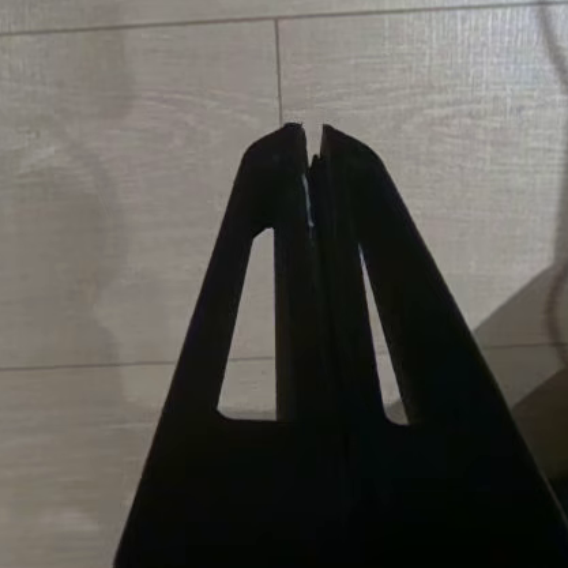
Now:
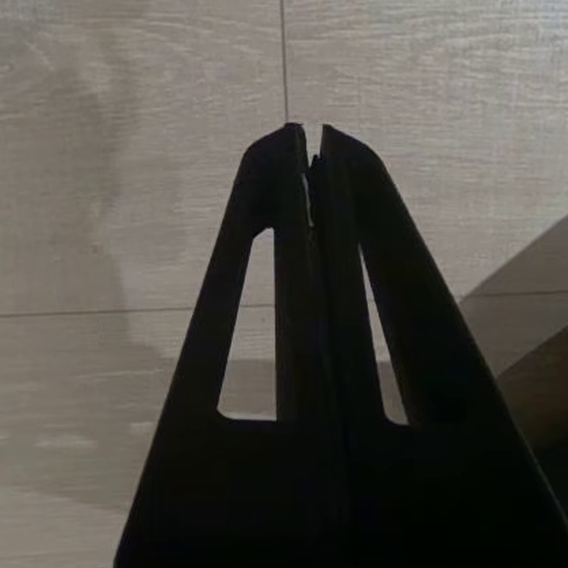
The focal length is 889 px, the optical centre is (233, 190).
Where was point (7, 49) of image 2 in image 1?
[34, 118]
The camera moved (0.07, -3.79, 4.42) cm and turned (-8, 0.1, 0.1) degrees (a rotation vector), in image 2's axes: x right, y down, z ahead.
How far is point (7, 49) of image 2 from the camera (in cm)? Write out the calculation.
Match in image 1: (34, 118)
Lens distortion: small
Without the rotation = (34, 118) rotated by (8, -0.1, -0.1) degrees = (28, -9)
Shift in y = -9 - 49 = -58 px
Pixels from centre = -9 - 190 = -199 px
Depth = (focal length * move down - pixels from centre * move ahead) / shift = (889 * (-3.79) - (-199) * 4.42) / (-58) = (-3369.31 - (-879.58)) / (-58) = -2489.73 / (-58) = 42.9 cm
